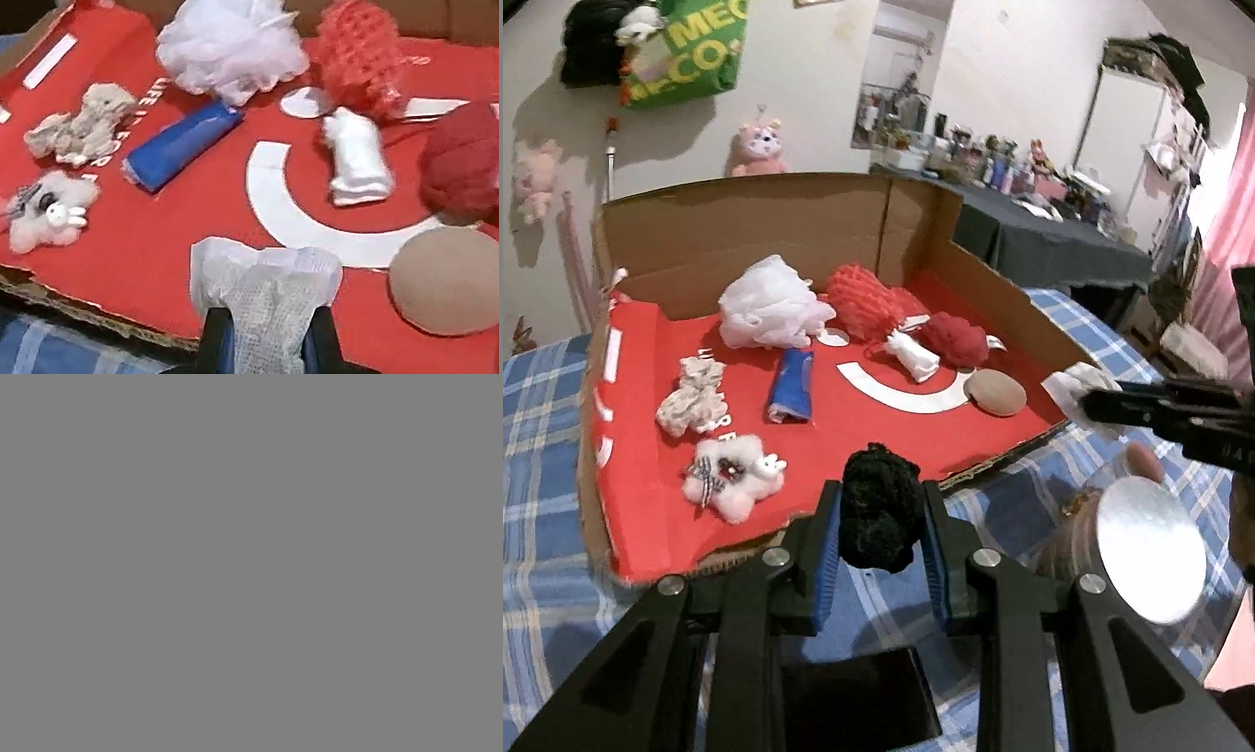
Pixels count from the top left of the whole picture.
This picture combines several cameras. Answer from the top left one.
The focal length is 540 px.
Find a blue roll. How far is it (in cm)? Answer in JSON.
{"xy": [182, 146], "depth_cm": 30.5}
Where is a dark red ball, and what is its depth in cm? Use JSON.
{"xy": [468, 160], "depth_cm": 22.8}
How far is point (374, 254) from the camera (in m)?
0.240
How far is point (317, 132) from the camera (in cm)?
31.0
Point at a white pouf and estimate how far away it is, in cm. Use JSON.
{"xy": [230, 39], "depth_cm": 30.7}
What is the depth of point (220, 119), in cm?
31.6
